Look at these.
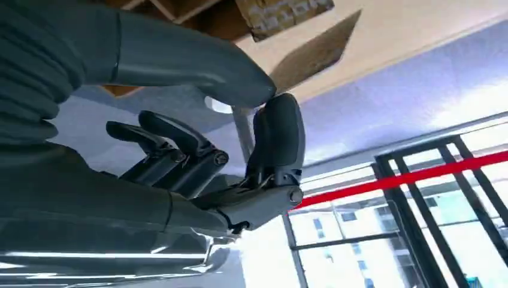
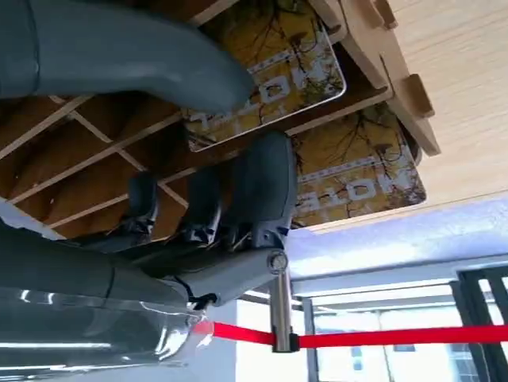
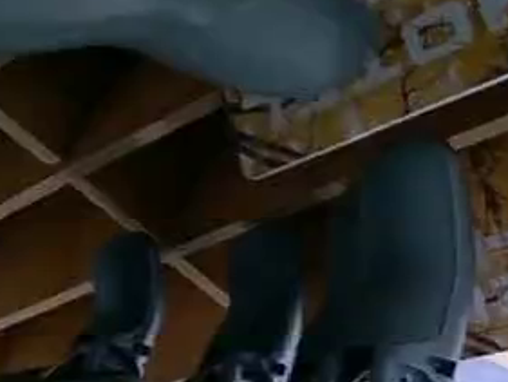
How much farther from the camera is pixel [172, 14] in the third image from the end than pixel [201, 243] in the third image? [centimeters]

2.9 centimetres

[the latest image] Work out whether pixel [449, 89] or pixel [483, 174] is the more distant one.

Pixel [483, 174]

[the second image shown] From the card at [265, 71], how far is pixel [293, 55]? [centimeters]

1.1 centimetres

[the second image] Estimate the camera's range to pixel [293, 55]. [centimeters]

12.4 centimetres

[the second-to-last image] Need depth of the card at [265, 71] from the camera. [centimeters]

12.9 centimetres

